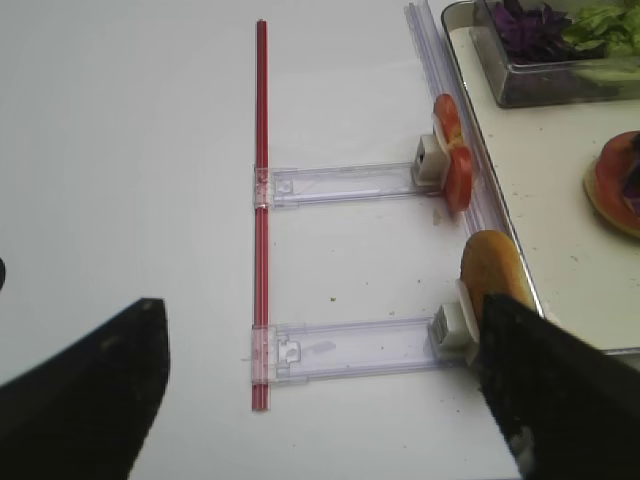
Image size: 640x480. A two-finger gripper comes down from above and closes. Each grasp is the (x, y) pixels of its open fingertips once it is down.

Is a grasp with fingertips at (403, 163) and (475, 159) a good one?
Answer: Yes

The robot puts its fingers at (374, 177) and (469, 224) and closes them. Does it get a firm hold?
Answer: No

